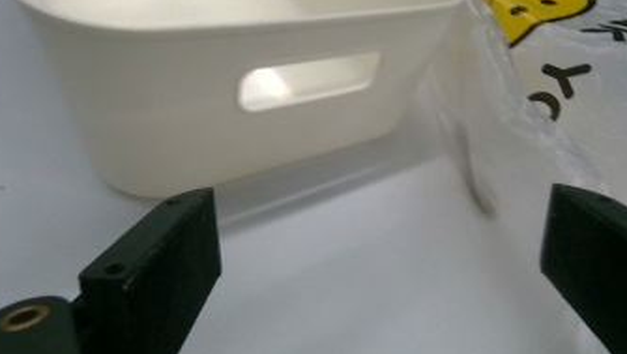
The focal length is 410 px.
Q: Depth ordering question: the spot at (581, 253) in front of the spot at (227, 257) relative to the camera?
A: yes
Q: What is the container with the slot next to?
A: The white container is next to a clear plastic bag or wrapper with printing on it.
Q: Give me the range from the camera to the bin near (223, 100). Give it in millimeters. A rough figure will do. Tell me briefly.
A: About 164 mm.
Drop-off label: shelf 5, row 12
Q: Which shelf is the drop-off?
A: The drop-off is shelf 5.
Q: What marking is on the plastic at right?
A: It has black lettering and a yellow graphic with a black outline.
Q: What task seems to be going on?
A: Possibly grasping the plastic packaging
